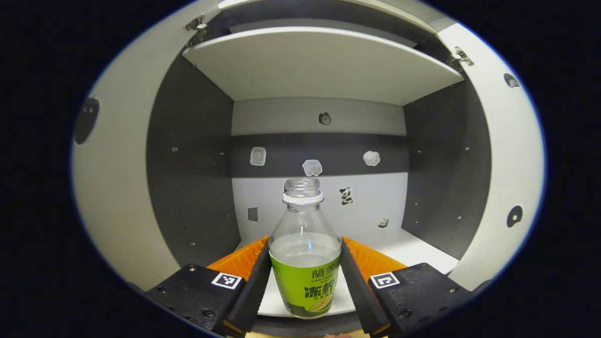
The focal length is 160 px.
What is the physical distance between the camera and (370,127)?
0.368 metres

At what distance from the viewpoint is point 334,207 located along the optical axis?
373 millimetres

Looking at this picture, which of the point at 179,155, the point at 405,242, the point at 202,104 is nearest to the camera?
the point at 179,155

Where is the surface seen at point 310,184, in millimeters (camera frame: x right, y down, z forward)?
(7, 12, 109)

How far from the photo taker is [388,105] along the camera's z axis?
37.1 centimetres

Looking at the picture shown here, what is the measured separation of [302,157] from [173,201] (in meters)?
0.278

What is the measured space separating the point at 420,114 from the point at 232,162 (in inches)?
19.42

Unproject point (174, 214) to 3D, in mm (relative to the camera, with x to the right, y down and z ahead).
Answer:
(-164, 66, 150)

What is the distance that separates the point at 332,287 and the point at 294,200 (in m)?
0.105

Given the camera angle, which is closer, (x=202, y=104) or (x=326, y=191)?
(x=202, y=104)

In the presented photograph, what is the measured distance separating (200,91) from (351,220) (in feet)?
1.511

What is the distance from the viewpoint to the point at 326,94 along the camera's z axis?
13.63 inches

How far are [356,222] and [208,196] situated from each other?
0.355 meters

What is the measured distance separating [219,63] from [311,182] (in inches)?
9.90

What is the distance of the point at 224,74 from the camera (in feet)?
0.696

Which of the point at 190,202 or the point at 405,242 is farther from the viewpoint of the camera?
the point at 405,242

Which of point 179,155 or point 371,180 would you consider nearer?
point 179,155

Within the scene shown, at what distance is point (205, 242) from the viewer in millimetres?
211

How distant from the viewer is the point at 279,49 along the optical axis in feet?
0.539

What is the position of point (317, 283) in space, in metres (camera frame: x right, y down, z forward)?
(0.012, 0.101, 0.093)

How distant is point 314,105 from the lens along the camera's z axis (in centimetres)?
35.8

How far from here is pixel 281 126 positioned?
35.4 centimetres

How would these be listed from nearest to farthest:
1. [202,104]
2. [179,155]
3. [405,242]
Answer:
[179,155]
[202,104]
[405,242]
